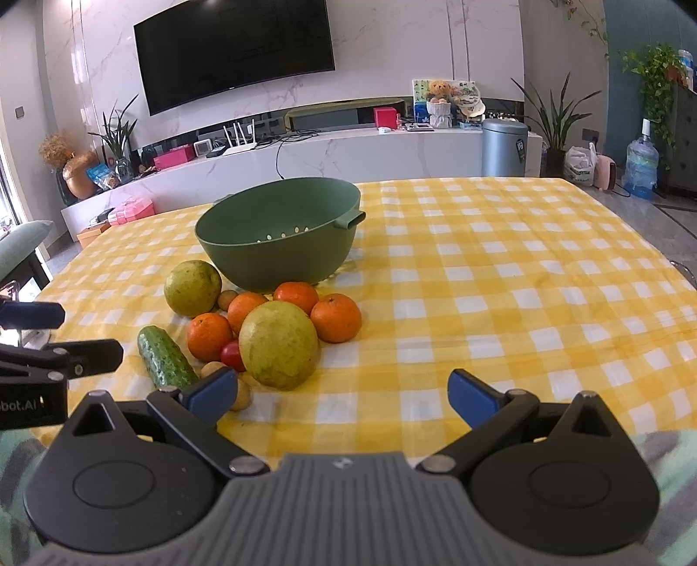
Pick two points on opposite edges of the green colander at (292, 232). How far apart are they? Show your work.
Real size ≈ 16.0 cm
Opposite edges: (204, 250), (364, 219)
Size in pixels = sqrt((364 - 204)^2 + (250 - 219)^2) = 163 px
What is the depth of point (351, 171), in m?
1.71
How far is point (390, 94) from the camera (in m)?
1.65
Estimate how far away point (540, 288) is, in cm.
30.8
